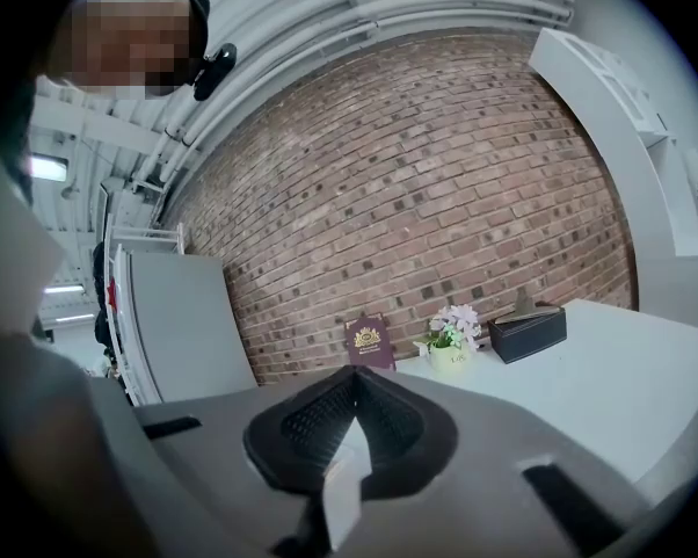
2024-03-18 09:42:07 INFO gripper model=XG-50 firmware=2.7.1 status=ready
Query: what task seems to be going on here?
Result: It's not clear, but the gripper seems to be holding a pale, thin piece of something near a white table.
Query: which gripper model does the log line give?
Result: The log gives the gripper model as XG-50.
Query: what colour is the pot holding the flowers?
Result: The flower pot is pale yellow.
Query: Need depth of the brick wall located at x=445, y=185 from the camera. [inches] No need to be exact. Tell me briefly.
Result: Roughly 22 inches.
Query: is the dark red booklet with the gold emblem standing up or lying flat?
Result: standing up
